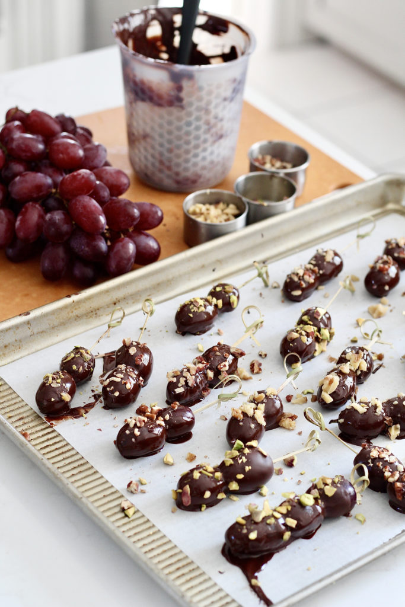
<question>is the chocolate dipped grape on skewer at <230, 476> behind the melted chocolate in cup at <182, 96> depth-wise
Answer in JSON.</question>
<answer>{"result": false}</answer>
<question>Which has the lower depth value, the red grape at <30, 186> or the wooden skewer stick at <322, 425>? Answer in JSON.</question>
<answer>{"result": "wooden skewer stick"}</answer>
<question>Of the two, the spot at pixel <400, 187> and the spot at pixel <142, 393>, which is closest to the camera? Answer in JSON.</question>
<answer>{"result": "spot at pixel <142, 393>"}</answer>
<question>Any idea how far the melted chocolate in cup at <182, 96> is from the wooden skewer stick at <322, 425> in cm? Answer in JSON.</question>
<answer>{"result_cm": 29.1}</answer>
